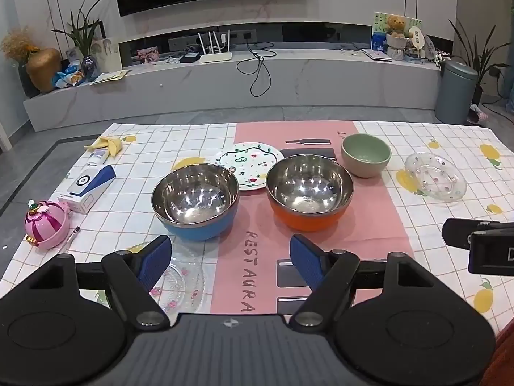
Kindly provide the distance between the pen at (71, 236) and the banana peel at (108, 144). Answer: ~0.270 m.
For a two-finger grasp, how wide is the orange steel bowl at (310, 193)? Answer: ~0.122 m.
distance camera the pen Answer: ~0.407 m.
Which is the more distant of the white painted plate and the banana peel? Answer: The banana peel.
